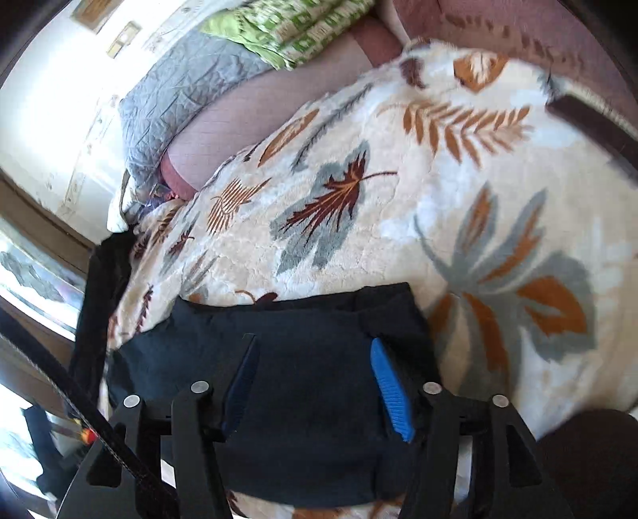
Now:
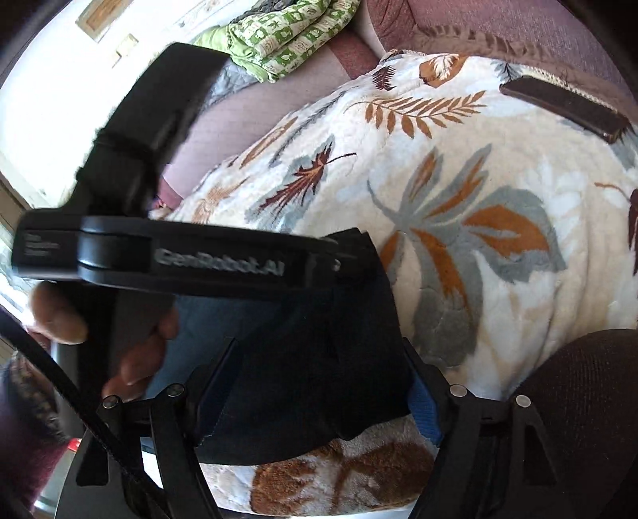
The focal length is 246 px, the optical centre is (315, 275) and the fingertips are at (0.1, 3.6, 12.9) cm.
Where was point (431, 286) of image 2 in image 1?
[477, 361]
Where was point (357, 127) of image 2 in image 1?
[396, 138]
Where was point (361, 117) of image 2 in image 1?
[398, 125]
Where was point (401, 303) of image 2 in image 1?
[449, 375]
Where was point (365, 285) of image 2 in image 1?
[409, 348]
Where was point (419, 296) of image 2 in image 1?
[466, 369]
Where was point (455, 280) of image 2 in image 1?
[500, 357]
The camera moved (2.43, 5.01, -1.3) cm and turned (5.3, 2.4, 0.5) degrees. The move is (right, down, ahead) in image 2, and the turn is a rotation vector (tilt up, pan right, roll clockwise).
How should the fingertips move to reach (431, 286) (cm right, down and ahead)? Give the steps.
Match in image 1: (477, 361)
Lens distortion: too large to triangulate
Estimated depth ≈ 11.9 cm
Right of the camera ≈ 6.1 cm
Down from the camera ≈ 0.6 cm
From the fingertips = (right, down, depth) − fingertips = (6.1, 0.6, 11.9) − (0.1, 3.6, 12.9) = (6.0, -3.0, -1.0) cm
Is that point where the fingertips would close? no
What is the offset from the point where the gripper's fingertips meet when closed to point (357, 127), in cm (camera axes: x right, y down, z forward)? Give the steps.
Match in image 1: (396, 138)
Lens distortion: too large to triangulate
Estimated depth ≈ 24.9 cm
Right of the camera ≈ 5.1 cm
Down from the camera ≈ -17.4 cm
From the fingertips = (right, down, depth) − fingertips = (5.1, -17.4, 24.9) − (0.1, 3.6, 12.9) = (5.0, -21.0, 12.0) cm
Is that point where the fingertips would close? no
